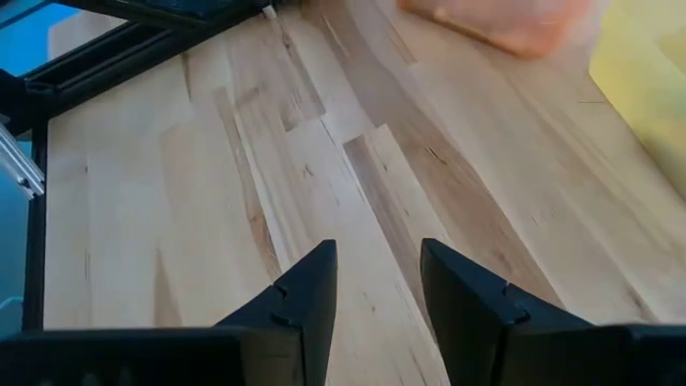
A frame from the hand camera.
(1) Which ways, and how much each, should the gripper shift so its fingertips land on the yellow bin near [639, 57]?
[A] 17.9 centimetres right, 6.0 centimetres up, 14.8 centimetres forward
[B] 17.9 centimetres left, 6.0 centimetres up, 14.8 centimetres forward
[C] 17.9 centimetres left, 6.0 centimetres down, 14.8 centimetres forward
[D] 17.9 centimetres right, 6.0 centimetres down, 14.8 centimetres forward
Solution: A
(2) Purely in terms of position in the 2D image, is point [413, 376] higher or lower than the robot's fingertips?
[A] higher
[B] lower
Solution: B
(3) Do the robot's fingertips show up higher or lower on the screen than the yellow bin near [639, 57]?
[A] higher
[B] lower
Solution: B
